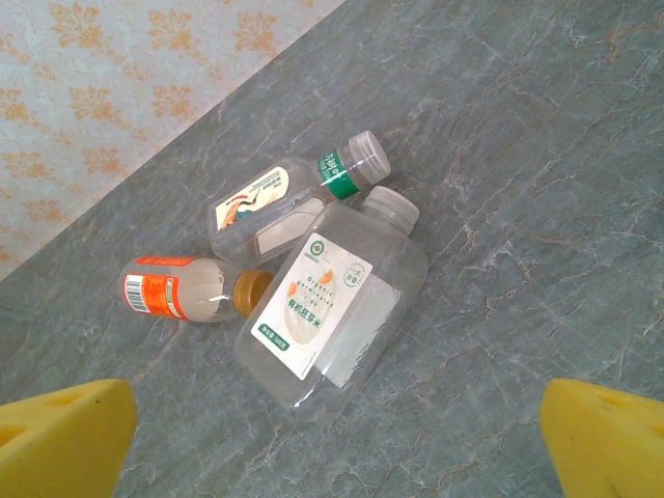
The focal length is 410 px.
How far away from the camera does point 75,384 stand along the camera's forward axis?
471mm

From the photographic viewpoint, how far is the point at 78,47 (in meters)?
0.447

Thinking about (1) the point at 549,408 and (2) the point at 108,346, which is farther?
(2) the point at 108,346

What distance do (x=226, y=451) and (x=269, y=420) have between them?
4.9cm

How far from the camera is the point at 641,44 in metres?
0.278

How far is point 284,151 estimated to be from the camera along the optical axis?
43.0cm

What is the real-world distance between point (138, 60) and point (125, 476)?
0.447 metres

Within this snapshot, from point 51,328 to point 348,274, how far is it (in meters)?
0.491

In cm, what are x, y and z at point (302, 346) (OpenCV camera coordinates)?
(-2.2, 6.6, 26.7)

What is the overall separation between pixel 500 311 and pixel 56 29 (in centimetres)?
51.5

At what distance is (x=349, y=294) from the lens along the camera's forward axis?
0.263 m

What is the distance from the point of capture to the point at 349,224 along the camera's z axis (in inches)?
11.18

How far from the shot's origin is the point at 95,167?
577 millimetres

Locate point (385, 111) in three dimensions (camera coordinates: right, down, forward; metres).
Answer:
(0.046, -0.125, 0.377)

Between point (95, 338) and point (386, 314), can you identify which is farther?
point (95, 338)

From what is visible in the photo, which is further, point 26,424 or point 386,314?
point 386,314

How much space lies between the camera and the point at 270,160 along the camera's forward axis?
17.20 inches

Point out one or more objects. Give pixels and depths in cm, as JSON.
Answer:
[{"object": "larger white-capped bottle", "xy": [332, 301], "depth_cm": 26.9}, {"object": "orange-labelled bottle", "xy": [178, 291], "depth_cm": 34.7}, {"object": "green-capped bottle", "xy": [285, 197], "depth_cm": 32.0}]
